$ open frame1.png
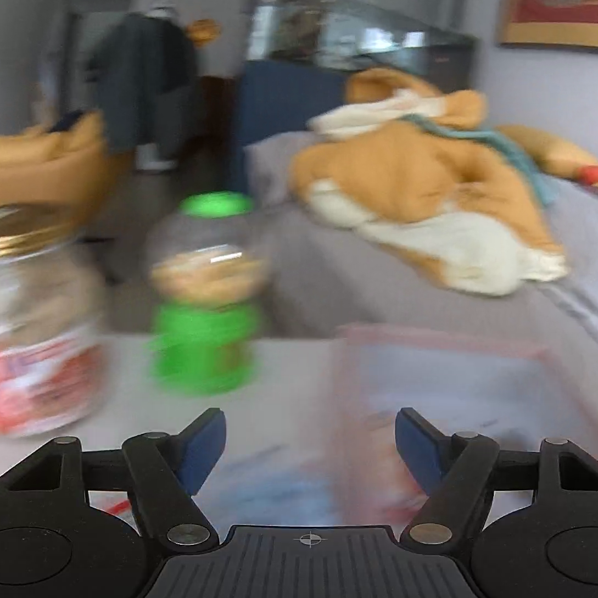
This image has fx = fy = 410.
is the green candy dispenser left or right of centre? Left
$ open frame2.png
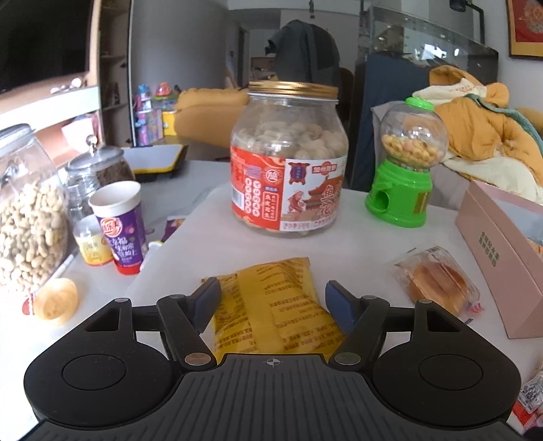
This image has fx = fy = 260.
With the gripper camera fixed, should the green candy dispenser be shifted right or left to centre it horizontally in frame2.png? Left
